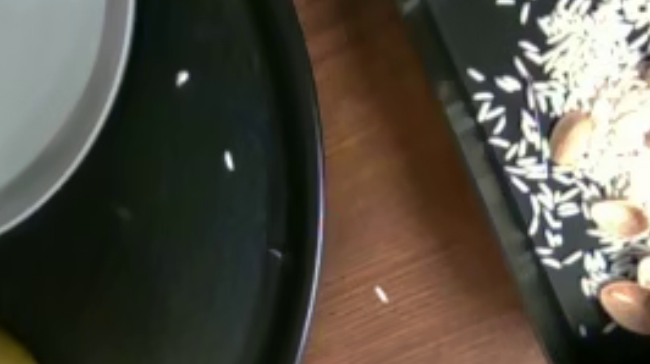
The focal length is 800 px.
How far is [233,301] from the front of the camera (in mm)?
277

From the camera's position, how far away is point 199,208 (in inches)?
10.87

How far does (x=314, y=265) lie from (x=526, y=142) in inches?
3.06

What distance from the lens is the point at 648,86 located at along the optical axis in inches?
9.70

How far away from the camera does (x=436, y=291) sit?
269 mm

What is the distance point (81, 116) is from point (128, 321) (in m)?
0.08

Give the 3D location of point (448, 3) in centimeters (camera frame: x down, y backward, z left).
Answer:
(-5.7, -25.8, -3.9)

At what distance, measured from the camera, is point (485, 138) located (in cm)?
25.8

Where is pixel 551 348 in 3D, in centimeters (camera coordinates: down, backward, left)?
(4.7, -22.9, -6.4)

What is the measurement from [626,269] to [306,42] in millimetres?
126

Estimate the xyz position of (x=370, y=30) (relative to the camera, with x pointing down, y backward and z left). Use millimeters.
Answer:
(-50, -265, -14)

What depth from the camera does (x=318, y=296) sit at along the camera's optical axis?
0.828 feet

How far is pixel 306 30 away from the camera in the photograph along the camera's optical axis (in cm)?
26.9

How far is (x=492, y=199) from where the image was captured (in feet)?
0.79

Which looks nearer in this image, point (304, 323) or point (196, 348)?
point (304, 323)

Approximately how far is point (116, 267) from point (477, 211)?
129 millimetres

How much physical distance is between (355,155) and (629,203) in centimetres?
8.7

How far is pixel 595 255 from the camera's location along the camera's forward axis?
0.26 meters

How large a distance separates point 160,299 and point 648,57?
17.9 cm

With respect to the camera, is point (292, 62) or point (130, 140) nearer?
point (292, 62)
